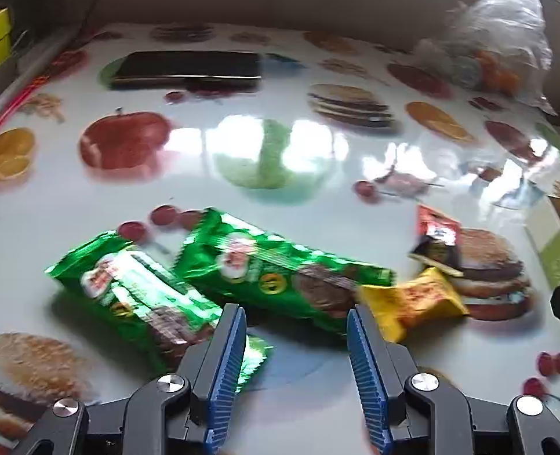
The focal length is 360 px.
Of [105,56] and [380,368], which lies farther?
[105,56]

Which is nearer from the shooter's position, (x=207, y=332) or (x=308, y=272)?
(x=207, y=332)

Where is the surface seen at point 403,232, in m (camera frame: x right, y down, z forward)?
(0.090, 0.003, 0.250)

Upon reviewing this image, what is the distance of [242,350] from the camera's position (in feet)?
0.354

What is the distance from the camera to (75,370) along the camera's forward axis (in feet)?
0.520

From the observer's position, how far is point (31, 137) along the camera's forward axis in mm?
268

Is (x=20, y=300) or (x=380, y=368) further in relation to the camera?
(x=20, y=300)

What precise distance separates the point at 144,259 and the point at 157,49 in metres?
0.330

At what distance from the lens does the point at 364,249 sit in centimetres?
23.5

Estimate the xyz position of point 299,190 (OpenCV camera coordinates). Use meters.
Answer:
(0.014, -0.027, 0.263)

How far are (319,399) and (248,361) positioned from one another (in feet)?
0.138

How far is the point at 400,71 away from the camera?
44.5 cm

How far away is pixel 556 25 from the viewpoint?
47.0 cm

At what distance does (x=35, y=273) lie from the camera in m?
0.189

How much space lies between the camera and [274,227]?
0.238 meters

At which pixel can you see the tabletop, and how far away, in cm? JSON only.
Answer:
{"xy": [295, 160], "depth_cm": 28.6}

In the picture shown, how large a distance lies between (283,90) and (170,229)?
0.688 feet

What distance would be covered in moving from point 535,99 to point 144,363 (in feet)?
1.911
